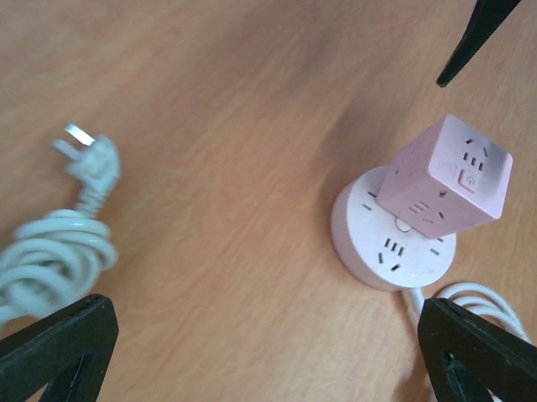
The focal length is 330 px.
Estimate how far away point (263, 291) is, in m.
0.244
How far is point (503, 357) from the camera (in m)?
0.062
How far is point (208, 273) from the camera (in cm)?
23.8
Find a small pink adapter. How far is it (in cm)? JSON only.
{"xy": [445, 184], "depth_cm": 20.6}
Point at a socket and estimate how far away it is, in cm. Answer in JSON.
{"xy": [384, 253], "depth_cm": 24.8}
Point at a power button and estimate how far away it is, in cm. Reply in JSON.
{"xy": [466, 179], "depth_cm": 21.1}
